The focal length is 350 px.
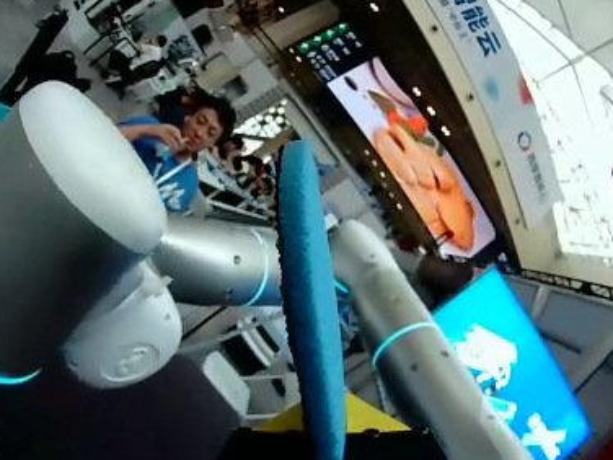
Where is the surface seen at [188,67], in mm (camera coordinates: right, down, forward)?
(-2570, -3499, 6528)

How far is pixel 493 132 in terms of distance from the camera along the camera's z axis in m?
5.30

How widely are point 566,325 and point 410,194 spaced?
3.91 metres

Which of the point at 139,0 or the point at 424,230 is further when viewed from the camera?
the point at 424,230

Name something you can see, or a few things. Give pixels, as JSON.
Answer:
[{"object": "insole", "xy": [308, 302]}]

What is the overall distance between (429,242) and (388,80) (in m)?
3.27

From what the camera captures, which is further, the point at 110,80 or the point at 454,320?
the point at 110,80

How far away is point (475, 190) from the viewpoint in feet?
19.30

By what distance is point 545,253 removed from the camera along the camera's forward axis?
5.39 m

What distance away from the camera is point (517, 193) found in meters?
5.38

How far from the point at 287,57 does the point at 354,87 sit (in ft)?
5.31

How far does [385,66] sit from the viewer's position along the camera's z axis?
248.66 inches

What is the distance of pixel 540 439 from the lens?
1.08 m

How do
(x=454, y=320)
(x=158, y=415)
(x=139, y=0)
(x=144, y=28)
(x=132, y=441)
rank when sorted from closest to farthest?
(x=132, y=441), (x=158, y=415), (x=454, y=320), (x=139, y=0), (x=144, y=28)

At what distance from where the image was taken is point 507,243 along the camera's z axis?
18.698 ft

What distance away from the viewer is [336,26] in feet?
20.73

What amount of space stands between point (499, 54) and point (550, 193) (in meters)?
2.75

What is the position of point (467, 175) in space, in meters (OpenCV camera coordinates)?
(2.979, -1.079, 5.931)
